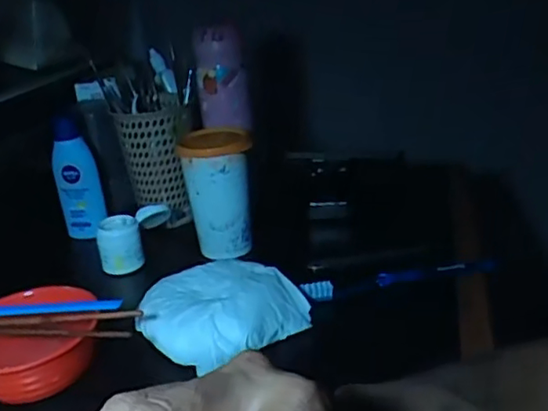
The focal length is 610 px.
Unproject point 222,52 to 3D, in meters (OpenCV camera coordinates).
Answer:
(-0.059, -0.175, 0.697)

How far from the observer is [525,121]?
93.0cm

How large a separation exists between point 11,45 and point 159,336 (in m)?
0.466

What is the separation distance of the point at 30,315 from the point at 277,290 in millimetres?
196

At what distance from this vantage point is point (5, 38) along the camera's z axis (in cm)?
74.5

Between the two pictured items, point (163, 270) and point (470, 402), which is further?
point (163, 270)

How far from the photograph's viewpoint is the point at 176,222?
72.6 cm

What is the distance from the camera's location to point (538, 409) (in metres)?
0.320

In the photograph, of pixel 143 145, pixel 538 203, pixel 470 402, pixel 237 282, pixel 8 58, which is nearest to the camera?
pixel 470 402

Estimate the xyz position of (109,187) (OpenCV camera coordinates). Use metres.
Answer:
(-0.204, -0.023, 0.749)

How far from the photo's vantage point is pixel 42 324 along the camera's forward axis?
453mm

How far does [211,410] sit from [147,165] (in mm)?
514

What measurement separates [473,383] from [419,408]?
2.11 inches

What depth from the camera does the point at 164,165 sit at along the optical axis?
0.689m

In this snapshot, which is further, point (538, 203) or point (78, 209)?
point (538, 203)

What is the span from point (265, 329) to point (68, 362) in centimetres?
14.9

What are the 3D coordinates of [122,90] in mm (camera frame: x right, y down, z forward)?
(-185, -140, 739)

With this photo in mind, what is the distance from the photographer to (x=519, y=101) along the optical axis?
1.002 metres

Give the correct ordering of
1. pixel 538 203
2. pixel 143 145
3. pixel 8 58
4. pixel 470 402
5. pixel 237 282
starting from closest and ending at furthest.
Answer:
pixel 470 402 < pixel 237 282 < pixel 143 145 < pixel 8 58 < pixel 538 203

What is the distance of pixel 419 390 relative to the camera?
11.56 inches

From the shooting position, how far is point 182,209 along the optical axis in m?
0.720

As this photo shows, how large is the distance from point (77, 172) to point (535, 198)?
0.693 meters

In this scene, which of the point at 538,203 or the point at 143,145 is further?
the point at 538,203
